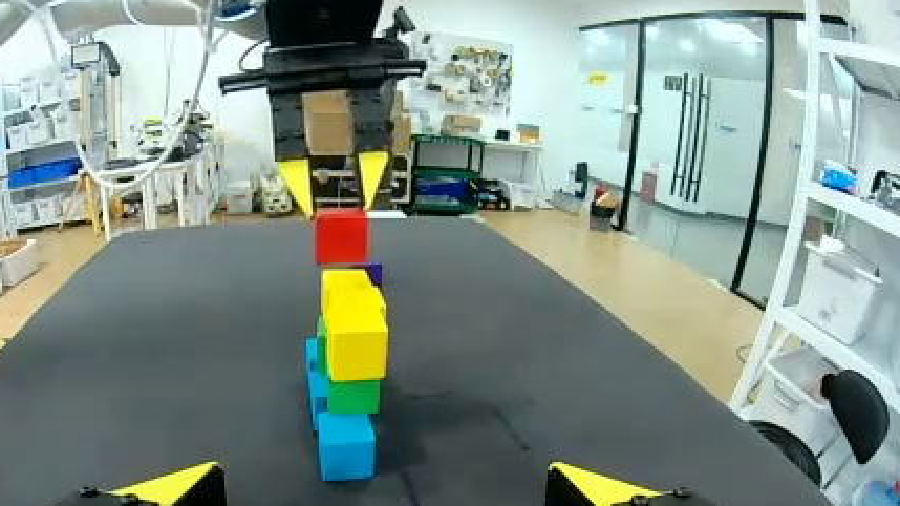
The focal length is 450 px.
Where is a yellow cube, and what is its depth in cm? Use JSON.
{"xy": [357, 328], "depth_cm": 22.7}
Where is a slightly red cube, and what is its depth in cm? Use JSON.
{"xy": [338, 229], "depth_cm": 25.8}
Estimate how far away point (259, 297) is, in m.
0.466
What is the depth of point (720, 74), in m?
2.573
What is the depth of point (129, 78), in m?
3.326
